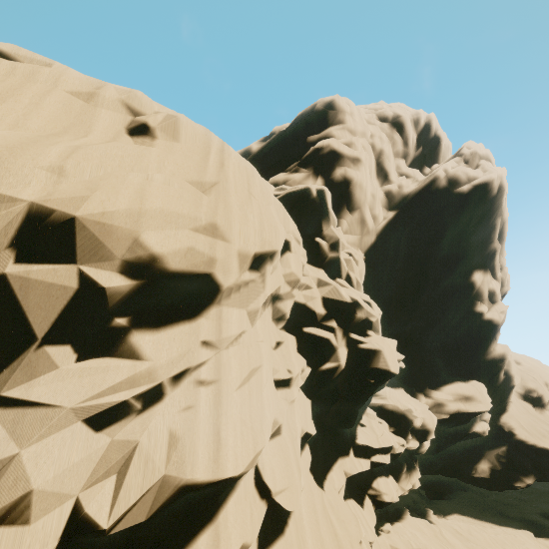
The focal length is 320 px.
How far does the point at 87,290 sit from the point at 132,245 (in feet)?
3.36

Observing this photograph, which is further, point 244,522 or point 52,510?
point 244,522

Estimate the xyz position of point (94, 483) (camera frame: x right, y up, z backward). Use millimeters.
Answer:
(-2668, -3097, -4737)

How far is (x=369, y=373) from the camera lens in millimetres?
13890

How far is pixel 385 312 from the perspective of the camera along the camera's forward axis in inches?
1125

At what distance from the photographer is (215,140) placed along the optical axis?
33.8ft

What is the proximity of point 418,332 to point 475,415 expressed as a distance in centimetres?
774

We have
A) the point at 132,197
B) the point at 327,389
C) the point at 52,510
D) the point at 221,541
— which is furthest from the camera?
the point at 327,389

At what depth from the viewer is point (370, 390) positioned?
14.1m

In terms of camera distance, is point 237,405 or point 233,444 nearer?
point 233,444

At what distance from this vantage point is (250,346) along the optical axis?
28.4ft

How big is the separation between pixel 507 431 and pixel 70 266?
130 ft

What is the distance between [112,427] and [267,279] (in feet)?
18.1

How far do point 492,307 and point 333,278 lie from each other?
879 inches

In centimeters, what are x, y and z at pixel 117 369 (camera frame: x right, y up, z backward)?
(-257, -156, -520)

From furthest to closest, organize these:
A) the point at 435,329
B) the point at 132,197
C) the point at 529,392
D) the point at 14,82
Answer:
the point at 529,392 > the point at 435,329 > the point at 14,82 > the point at 132,197

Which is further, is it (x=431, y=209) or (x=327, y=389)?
(x=431, y=209)

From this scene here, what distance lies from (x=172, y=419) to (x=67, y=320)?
2408 millimetres

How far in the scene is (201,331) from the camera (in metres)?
6.43

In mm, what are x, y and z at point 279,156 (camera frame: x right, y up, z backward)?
(459, 9555, -25627)

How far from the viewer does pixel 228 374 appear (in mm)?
7231

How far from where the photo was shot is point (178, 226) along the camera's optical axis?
6144 mm

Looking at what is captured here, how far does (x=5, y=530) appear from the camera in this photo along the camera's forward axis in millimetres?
3916
